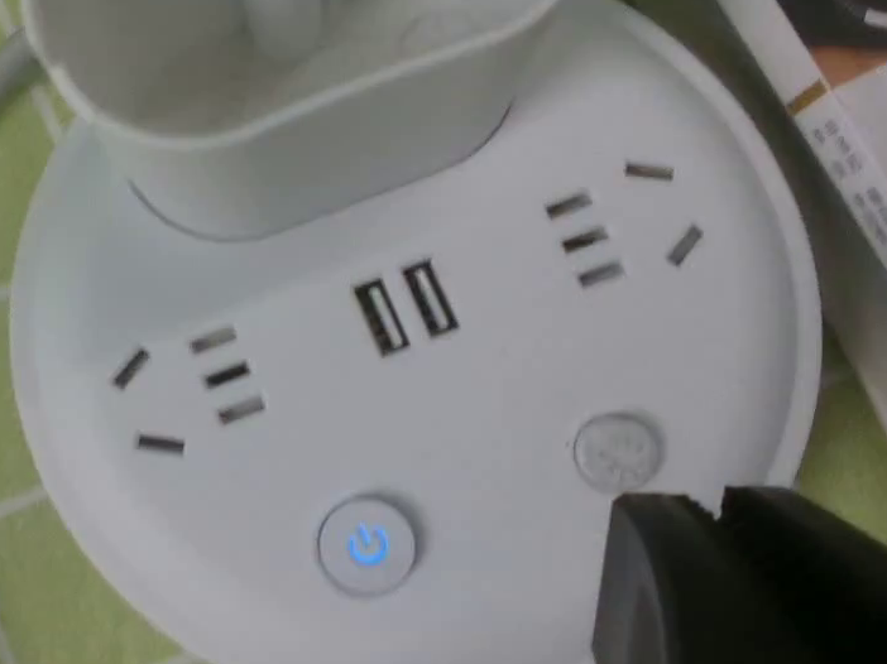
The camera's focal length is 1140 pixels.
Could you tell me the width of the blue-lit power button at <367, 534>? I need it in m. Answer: 0.015
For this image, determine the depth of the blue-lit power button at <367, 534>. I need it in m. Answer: 0.177
